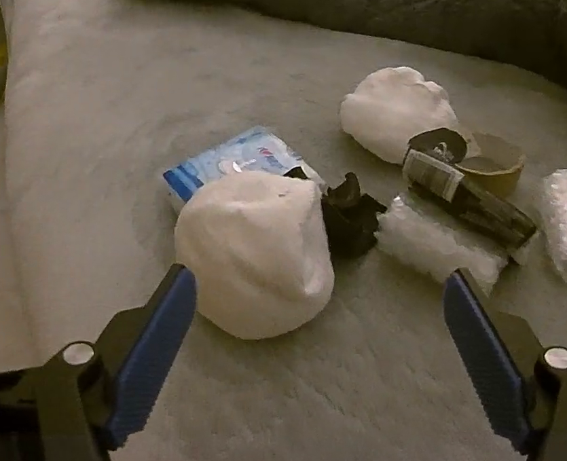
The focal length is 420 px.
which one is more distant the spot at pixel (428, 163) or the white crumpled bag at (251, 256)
the spot at pixel (428, 163)
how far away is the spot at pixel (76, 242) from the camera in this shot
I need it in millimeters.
approx. 221 millimeters
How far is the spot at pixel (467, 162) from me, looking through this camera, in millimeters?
approx. 226 millimeters
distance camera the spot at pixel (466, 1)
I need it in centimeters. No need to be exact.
approx. 31 centimeters
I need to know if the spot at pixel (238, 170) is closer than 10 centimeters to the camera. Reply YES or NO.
NO
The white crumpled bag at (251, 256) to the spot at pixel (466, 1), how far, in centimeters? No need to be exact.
approx. 32 centimeters
